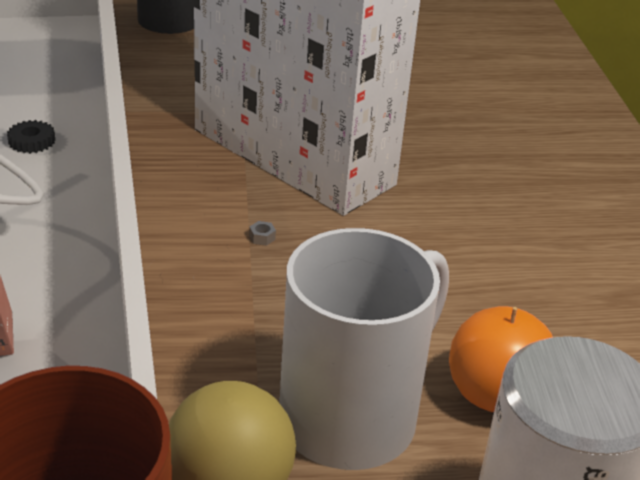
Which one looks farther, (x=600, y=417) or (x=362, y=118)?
(x=362, y=118)

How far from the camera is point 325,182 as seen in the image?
76.3 cm

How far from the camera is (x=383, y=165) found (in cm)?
77.4

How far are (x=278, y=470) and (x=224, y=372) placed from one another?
0.12 m

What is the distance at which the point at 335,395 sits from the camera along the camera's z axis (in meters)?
0.54

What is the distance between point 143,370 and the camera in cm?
52.0

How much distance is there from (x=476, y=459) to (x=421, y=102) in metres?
0.40

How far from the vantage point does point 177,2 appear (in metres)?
0.97

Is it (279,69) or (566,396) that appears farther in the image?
(279,69)

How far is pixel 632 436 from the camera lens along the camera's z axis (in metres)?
0.46

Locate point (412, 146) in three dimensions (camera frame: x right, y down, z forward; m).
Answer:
(0.074, -0.075, 0.849)

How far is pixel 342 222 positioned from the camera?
2.493 ft

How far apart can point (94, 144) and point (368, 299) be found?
31.3cm

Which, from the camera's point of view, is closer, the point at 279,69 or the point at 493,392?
the point at 493,392

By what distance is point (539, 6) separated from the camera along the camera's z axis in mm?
1085

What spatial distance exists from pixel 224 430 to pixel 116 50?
0.38m

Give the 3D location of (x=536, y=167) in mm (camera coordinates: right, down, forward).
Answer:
(171, -57, 836)
